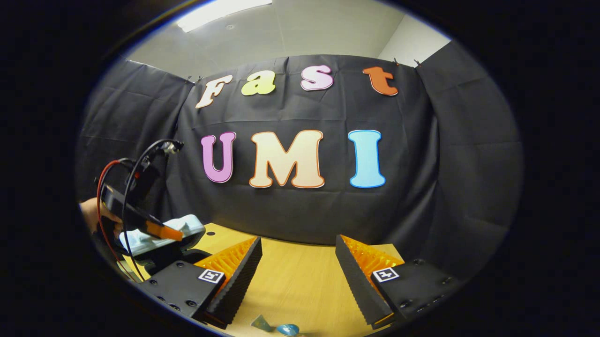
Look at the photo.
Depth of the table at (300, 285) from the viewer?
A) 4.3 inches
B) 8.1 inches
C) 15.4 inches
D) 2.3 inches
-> C
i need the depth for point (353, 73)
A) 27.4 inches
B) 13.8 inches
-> A
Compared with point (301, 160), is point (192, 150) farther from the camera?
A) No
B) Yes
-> B
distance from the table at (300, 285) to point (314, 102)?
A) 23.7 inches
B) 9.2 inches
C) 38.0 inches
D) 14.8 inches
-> C
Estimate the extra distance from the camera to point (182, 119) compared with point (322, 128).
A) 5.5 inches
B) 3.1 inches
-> A
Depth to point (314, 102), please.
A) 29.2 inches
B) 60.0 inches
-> A
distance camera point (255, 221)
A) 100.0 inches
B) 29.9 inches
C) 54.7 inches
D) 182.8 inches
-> B
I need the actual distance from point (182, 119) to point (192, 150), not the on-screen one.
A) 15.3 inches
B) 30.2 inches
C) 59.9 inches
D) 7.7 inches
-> A
